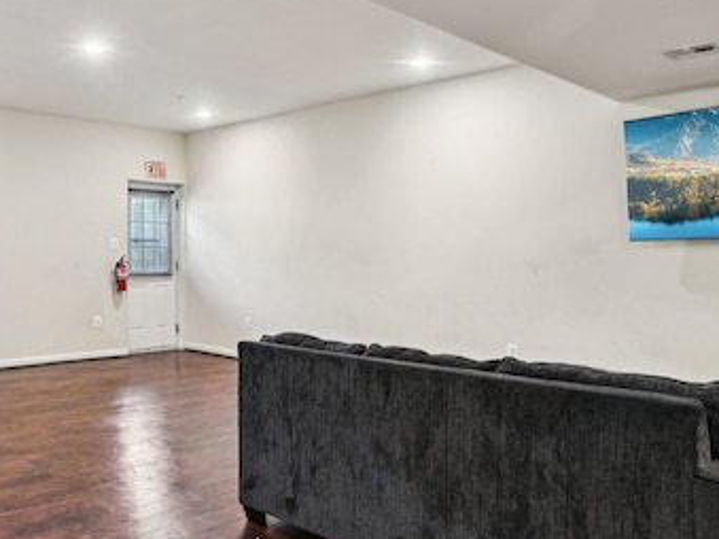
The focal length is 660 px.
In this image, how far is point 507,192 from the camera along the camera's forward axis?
572cm

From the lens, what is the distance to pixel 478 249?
5878 mm

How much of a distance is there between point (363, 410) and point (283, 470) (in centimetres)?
54

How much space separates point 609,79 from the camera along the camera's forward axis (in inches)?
172

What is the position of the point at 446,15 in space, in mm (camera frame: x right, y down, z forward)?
(373, -1159, 3150)

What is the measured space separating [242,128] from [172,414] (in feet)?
13.0

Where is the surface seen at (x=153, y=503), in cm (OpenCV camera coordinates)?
(-100, 113, 307)

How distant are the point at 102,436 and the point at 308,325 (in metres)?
3.15

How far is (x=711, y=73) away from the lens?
436 centimetres

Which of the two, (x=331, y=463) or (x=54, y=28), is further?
(x=54, y=28)

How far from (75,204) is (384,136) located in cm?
355

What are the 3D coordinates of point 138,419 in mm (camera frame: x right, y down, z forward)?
(-1628, 1104, 4660)

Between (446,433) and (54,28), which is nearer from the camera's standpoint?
(446,433)

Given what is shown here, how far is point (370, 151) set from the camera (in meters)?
6.56

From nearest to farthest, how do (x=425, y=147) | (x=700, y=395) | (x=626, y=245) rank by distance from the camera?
(x=700, y=395)
(x=626, y=245)
(x=425, y=147)

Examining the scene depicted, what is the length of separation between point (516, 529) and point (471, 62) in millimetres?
4158

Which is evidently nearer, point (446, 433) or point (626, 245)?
point (446, 433)

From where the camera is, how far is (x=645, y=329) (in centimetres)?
513

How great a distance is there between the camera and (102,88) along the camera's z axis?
5.86 metres

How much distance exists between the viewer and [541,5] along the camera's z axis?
3.04 m

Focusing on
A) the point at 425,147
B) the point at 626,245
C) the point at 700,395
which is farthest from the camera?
the point at 425,147

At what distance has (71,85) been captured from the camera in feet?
18.8

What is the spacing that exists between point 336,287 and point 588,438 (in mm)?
4876
